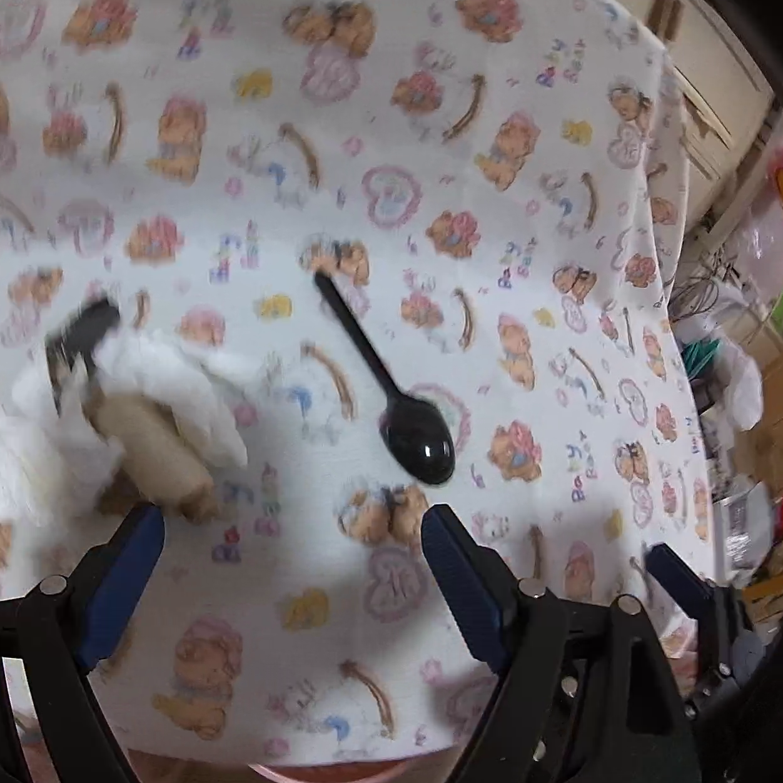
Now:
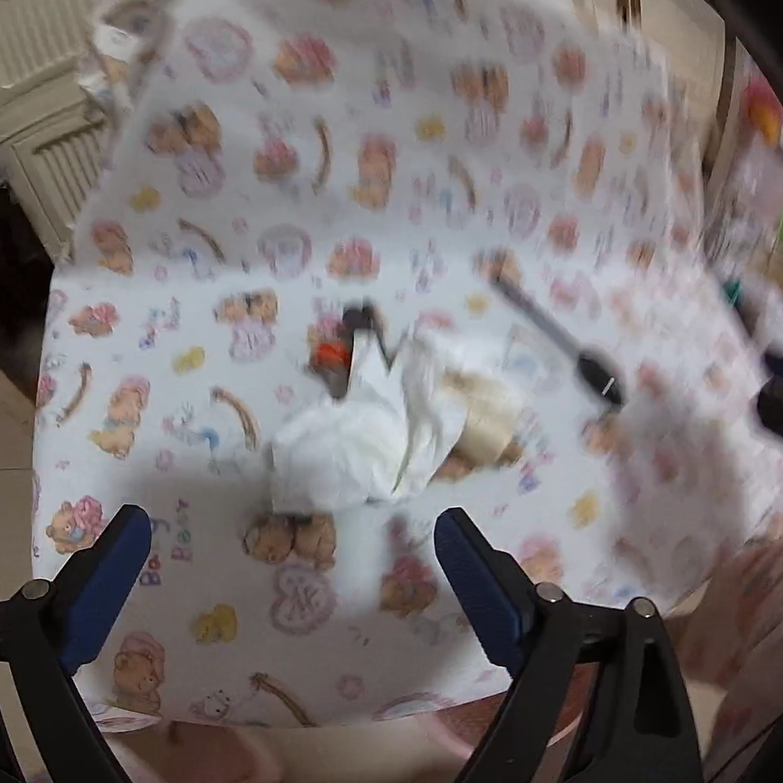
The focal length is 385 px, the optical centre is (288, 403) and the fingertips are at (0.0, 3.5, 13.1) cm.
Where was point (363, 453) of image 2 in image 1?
[17, 472]
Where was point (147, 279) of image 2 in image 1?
out of view
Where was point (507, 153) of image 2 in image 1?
[370, 117]
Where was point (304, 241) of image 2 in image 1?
[107, 216]
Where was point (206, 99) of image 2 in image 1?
out of view
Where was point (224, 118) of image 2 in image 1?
[14, 95]
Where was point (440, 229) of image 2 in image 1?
[267, 209]
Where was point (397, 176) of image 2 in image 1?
[208, 143]
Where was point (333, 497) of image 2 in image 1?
out of view
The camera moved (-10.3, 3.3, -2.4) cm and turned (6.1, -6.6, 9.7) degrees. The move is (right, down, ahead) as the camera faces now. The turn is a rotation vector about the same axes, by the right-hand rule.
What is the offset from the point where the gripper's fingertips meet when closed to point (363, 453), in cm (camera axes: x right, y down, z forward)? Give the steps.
Same point in image 1: (17, 472)
Lens distortion: too large to triangulate
Depth ~ 13.8 cm
Right of the camera = (x - centre x) * depth / focal length = (363 - 288) * 13.8 / 385 = 2.7 cm
Down from the camera = (y - centre y) * depth / focal length = (453 - 403) * 13.8 / 385 = 1.8 cm
From the fingertips = (right, down, depth) - fingertips = (2.7, 1.8, 13.8) - (0.0, 3.5, 13.1) = (2.7, -1.7, 0.7) cm
Would closing now pinch that exact spot? maybe
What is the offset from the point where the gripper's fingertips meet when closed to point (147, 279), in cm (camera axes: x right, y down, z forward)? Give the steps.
Same point in image 1: out of view, so can't triangulate
Depth ~ 22.9 cm
Right of the camera ~ -9.2 cm
Down from the camera ~ -8.0 cm
From the fingertips = (right, down, depth) - fingertips = (-9.2, -8.0, 22.9) - (0.0, 3.5, 13.1) = (-9.2, -11.5, 9.8) cm
Would closing now pinch that exact spot? no
